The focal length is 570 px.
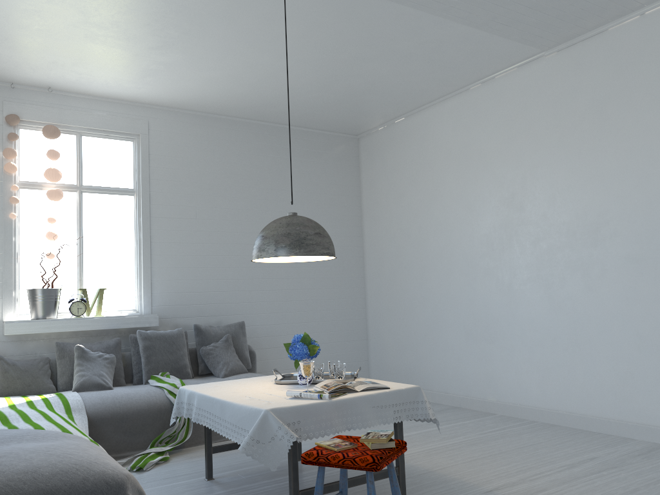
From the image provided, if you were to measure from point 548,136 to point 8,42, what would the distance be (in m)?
5.10

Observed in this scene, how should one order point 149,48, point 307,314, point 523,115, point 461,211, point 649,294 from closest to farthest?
point 649,294, point 149,48, point 523,115, point 461,211, point 307,314

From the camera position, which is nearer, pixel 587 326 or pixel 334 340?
pixel 587 326

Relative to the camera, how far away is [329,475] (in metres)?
4.23

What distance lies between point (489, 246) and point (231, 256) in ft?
10.2

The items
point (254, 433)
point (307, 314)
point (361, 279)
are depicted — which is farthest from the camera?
point (361, 279)

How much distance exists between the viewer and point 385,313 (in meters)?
7.81

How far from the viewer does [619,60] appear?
200 inches

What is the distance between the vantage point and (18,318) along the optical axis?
5833mm

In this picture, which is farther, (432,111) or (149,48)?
(432,111)

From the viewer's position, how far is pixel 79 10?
456cm

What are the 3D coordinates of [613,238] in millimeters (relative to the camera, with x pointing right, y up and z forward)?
(2533, 176, 5111)

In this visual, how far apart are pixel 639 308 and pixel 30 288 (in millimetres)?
5879

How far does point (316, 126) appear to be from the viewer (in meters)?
7.83

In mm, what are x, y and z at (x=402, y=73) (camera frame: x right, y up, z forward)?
(775, 1968, 6109)

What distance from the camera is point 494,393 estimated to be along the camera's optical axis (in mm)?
6230

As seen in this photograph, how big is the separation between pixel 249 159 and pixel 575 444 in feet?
16.2

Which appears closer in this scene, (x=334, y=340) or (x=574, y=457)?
(x=574, y=457)

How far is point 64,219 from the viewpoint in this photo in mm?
6194

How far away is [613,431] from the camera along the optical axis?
5.07 metres

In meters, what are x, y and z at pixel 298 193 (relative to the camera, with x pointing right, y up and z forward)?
(-0.42, 0.87, 7.76)

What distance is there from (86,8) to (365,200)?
4575 mm

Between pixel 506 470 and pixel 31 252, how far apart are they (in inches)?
198
